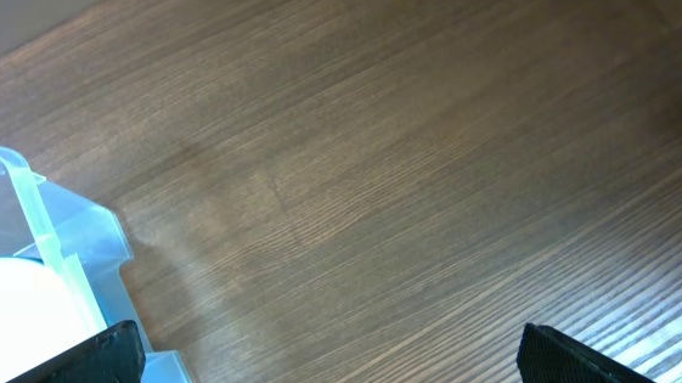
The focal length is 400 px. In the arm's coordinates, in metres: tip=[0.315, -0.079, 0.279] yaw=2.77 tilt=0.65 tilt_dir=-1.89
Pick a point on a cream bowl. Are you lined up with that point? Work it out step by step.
Cream bowl: pixel (4, 308)
Spot straight below the gripper: (352, 300)
Gap right in the picture ~ -0.291 m
Gap up in the picture ~ -0.008 m
Picture right, in the arm's axes = (cos(yaw), sin(yaw)) = (cos(2.77), sin(2.77)) = (-0.932, 0.363)
Picture up, in the arm's axes = (-sin(yaw), cos(yaw)) = (-0.363, -0.932)
Move = gap right * picture right + gap up * picture up = -0.291 * (-0.932, 0.363) + (-0.008) * (-0.363, -0.932) = (0.274, -0.098) m
Goal = tip + move = (0.315, -0.079) + (0.274, -0.098) = (0.589, -0.177) m
Length of the move = sqrt(0.274**2 + (-0.098)**2) = 0.291 m
Lined up (within 0.02 m)? 0.291 >= 0.02, so no
